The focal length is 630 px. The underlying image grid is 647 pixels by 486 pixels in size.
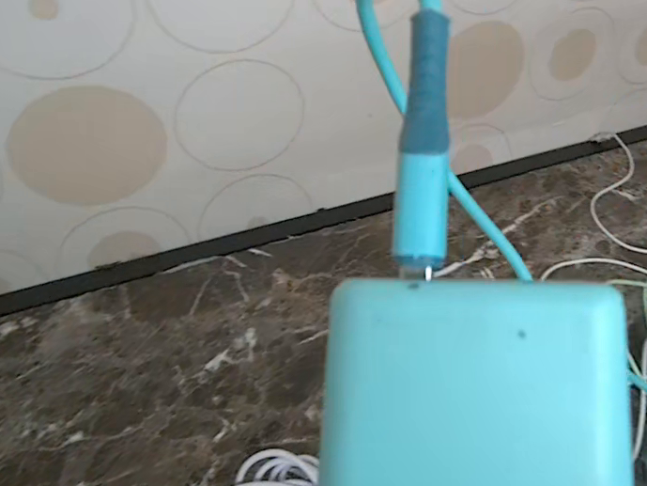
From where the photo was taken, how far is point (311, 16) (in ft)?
1.640

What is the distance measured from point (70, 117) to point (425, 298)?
47.7 cm

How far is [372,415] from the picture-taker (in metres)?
0.083

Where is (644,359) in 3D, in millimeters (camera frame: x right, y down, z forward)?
(254, 88, 468)

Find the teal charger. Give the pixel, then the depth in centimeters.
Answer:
(473, 431), 8.0 centimeters

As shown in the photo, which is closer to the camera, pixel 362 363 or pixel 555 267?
pixel 362 363

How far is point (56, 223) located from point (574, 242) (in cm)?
44.3

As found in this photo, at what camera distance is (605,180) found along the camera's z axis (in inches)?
24.21

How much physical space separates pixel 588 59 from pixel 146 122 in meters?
0.428

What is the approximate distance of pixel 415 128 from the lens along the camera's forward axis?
0.090 m

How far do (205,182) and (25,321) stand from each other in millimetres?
161

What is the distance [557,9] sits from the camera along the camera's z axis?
554 mm

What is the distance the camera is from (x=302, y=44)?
1.689 ft

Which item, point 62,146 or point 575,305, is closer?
point 575,305

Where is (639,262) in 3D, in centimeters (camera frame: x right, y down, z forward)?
(29.7, 1.9, 54.8)

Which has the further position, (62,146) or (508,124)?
(508,124)

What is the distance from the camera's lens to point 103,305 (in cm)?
55.8

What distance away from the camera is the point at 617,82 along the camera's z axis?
64.5cm
